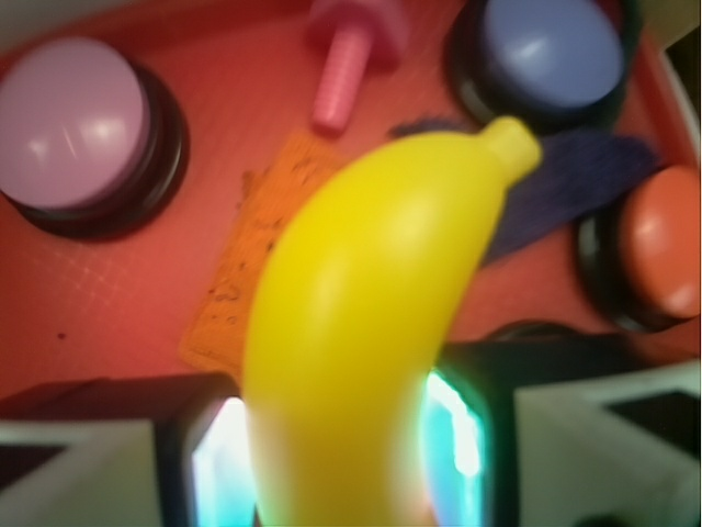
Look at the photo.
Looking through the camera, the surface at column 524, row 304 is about 17.4 centimeters away.
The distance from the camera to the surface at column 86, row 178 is 13.3 centimeters.
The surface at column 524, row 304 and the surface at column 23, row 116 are 23.5 centimeters apart.
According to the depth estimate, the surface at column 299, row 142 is 14.8 centimeters from the camera.
